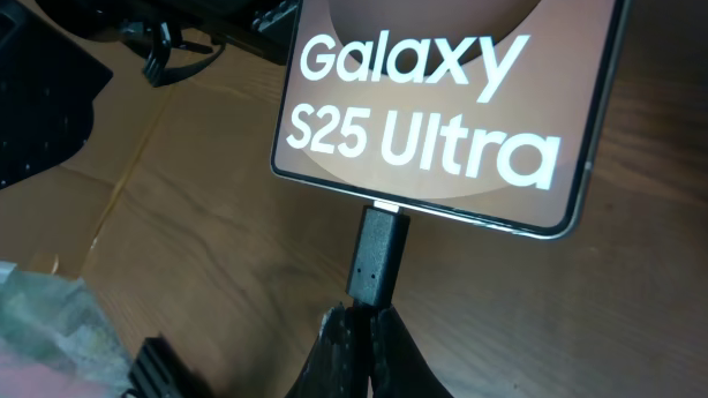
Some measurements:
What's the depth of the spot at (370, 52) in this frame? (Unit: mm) 85 mm.
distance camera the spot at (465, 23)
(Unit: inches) 3.0 in.
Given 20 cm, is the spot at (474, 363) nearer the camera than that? No.
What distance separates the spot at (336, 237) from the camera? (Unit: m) 0.416 m.
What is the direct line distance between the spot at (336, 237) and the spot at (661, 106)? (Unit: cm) 30.7 cm.
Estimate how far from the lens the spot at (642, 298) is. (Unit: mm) 254 mm.
